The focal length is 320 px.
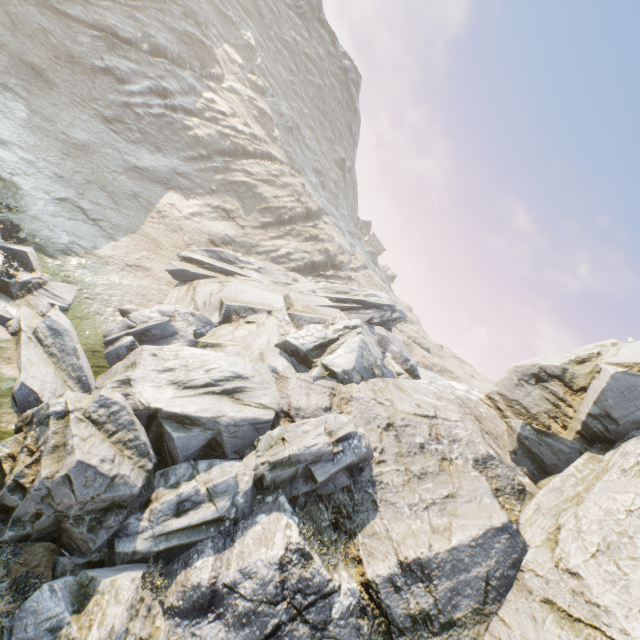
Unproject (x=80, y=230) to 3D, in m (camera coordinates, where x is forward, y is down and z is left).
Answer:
(17.55, -4.91, 13.13)

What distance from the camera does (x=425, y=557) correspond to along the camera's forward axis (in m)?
9.41

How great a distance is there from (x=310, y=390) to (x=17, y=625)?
1035cm

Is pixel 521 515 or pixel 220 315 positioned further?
pixel 220 315

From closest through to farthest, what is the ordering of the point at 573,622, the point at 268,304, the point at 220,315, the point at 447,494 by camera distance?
the point at 573,622
the point at 447,494
the point at 220,315
the point at 268,304

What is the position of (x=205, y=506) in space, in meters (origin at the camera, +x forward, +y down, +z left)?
(9.38, 5.46, 3.35)

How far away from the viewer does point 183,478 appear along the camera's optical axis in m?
9.97

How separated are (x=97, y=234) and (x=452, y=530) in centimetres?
2213

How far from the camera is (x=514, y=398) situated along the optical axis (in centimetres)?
1664

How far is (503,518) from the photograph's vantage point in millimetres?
10531

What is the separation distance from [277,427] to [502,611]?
8.77m

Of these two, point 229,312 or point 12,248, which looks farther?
point 229,312

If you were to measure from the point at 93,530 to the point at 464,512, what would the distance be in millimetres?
10959

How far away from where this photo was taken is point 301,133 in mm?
61281

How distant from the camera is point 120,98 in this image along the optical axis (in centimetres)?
2597

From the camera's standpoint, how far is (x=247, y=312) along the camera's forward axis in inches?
773

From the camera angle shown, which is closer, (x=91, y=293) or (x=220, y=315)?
(x=91, y=293)

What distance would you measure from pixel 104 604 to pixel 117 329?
1086cm

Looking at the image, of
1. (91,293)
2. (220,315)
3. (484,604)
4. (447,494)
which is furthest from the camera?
(220,315)

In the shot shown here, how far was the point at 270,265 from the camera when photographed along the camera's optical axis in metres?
30.5

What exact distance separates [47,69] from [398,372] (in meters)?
30.9

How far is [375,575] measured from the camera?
8984 millimetres

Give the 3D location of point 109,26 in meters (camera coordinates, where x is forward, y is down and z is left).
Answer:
(27.56, -25.28, 18.13)
